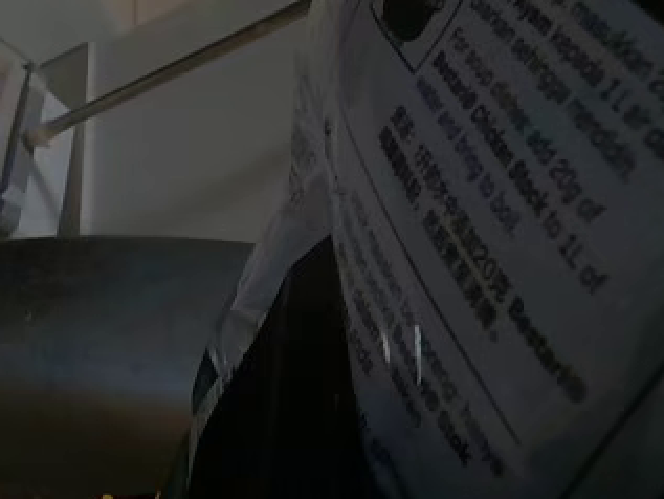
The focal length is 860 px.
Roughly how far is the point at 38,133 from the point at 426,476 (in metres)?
1.123

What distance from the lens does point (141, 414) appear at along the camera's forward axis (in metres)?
0.262

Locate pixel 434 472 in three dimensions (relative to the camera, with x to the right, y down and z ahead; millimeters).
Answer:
(8, 17, 69)

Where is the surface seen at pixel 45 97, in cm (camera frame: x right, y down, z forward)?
(-39.1, -20.9, 116.2)

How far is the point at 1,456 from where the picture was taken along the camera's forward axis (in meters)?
0.286

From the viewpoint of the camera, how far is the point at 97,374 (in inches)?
10.40

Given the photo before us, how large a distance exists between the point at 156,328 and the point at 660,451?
0.694 feet

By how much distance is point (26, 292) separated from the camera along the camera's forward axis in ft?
0.936

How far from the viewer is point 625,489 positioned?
0.072 metres

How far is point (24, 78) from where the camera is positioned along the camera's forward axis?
115.6 cm

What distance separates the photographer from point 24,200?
3.477ft

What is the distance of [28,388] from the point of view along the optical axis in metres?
0.270

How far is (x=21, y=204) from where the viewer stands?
105.1 centimetres

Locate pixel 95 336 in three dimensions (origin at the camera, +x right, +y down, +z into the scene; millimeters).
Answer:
(-73, 26, 268)
